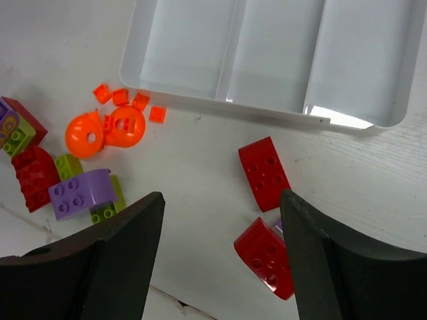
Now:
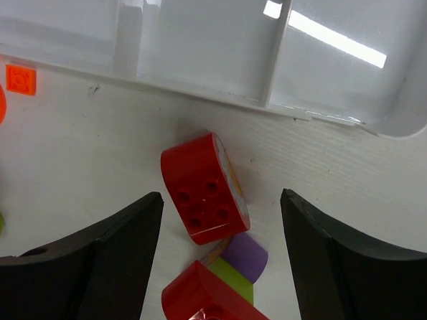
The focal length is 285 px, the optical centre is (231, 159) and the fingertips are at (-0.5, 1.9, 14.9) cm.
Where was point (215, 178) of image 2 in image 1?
[272, 155]
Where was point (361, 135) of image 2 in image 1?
[371, 140]
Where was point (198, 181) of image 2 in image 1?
[262, 157]
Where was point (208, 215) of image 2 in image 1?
[268, 179]
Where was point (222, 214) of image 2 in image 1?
[277, 178]
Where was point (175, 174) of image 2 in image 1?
[248, 154]
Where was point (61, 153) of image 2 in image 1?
[172, 159]
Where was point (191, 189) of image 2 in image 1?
[257, 162]
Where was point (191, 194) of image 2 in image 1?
[257, 165]
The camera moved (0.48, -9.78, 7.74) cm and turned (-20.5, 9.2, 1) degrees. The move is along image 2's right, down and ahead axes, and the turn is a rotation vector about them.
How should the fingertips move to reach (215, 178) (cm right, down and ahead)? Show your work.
Same point in image 1: (272, 155)
Lens distortion: small
Without the rotation = (272, 155) rotated by (20.5, -9.2, -1) degrees = (226, 48)
Disparity in y = 48 - 178 = -130 px
Pixels from centre = 48 - 159 = -111 px
Depth = (focal length × move down - pixels from centre × move ahead) / disparity = (285 × (-9.78) - (-111) × 7.74) / (-130) = (-2787.3 - (-859.14)) / (-130) = -1928.16 / (-130) = 14.8 cm
Right of the camera = (x - centre x) × depth / focal length = (215 - 231) × 14.8 / 285 = -0.8 cm
Down from the camera = (y - centre y) × depth / focal length = (178 - 159) × 14.8 / 285 = 1.0 cm
Offset = (right, down, depth) - fingertips = (-0.8, 1.0, 14.8) - (-0.5, 1.9, 14.9) = (-0.3, -0.9, -0.1) cm
Between the fingers? maybe
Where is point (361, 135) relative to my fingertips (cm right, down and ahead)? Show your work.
Same point in image 1: (371, 140)
Lens distortion: small
Without the rotation = (371, 140) rotated by (20.5, -9.2, -1) degrees = (326, 33)
Disparity in y = 33 - 135 = -102 px
Pixels from centre = 33 - 159 = -126 px
Depth = (focal length × move down - pixels from centre × move ahead) / disparity = (285 × (-9.78) - (-126) × 7.74) / (-102) = (-2787.3 - (-975.24)) / (-102) = -1812.06 / (-102) = 17.8 cm
Right of the camera = (x - centre x) × depth / focal length = (361 - 231) × 17.8 / 285 = 8.1 cm
Down from the camera = (y - centre y) × depth / focal length = (135 - 159) × 17.8 / 285 = -1.5 cm
Offset = (right, down, depth) - fingertips = (8.1, -1.5, 17.8) - (-0.5, 1.9, 14.9) = (8.6, -3.4, 2.9) cm
Between the fingers? no
